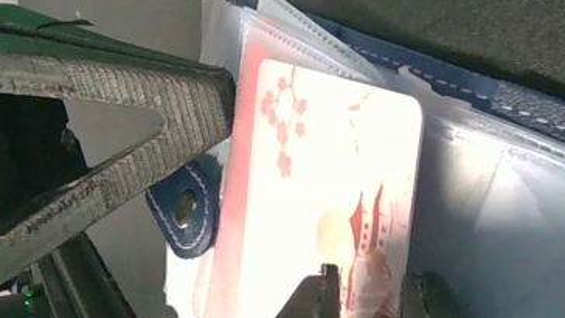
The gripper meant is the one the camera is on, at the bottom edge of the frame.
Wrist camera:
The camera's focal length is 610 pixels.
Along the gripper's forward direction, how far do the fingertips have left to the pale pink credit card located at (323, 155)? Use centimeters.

2.2

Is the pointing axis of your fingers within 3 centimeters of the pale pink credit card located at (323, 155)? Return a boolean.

true

